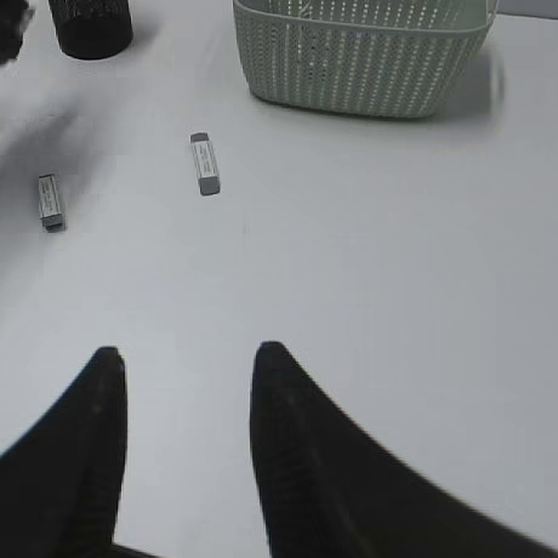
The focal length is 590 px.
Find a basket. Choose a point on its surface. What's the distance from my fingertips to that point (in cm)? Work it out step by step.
Where the fingertips would meet: pixel (190, 393), depth ≈ 12.1 cm
Basket: pixel (358, 63), depth ≈ 45.3 cm
Ahead = object depth - fingertip depth = 45.3 - 12.1 = 33.2 cm
Right of the fingertips ≈ 12.4 cm
Down from the fingertips ≈ -18.1 cm
Total distance = √(ahead² + right² + down²) = √(33.2² + 12.4² + (-18.1)²) = 39.8 cm
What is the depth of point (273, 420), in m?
0.10
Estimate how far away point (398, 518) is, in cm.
6.5
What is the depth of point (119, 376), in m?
0.11
